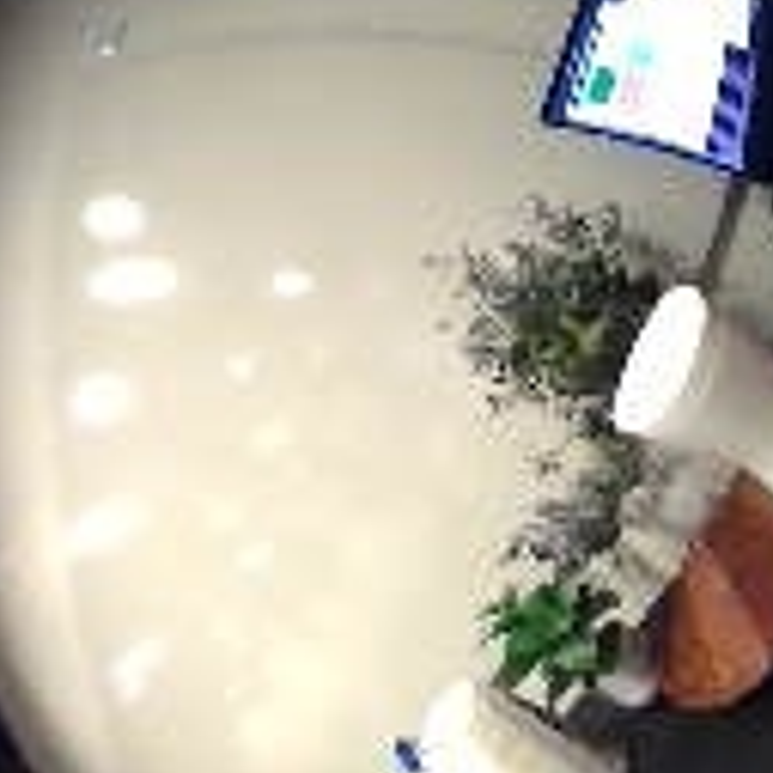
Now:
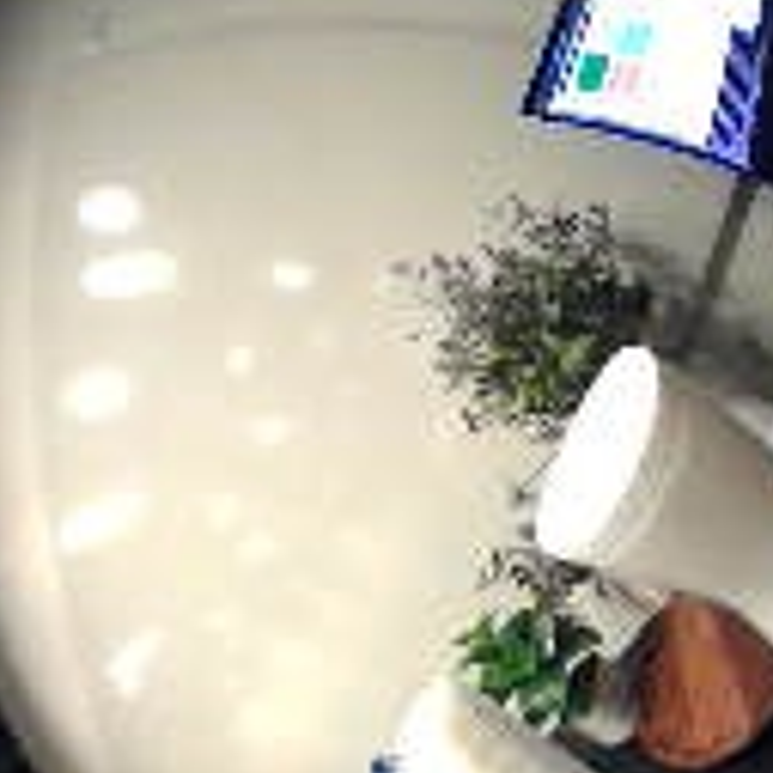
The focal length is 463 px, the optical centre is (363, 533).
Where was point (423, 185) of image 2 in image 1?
[440, 187]
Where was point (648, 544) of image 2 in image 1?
[704, 413]
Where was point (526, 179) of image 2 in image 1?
[536, 185]
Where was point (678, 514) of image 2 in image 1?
[729, 385]
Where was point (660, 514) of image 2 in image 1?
[713, 386]
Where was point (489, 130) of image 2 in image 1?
[498, 140]
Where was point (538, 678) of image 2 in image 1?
[565, 639]
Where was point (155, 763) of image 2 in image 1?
[162, 766]
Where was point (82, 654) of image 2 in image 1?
[89, 656]
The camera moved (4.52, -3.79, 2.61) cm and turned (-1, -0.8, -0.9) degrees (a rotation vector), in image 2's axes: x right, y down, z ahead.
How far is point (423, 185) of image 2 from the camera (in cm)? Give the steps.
Same point in image 1: (440, 187)
Lens distortion: too large to triangulate
Depth ~ 50.1 cm
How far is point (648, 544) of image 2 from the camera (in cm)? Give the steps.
Same point in image 1: (704, 413)
Lens distortion: too large to triangulate
Depth ~ 8.2 cm
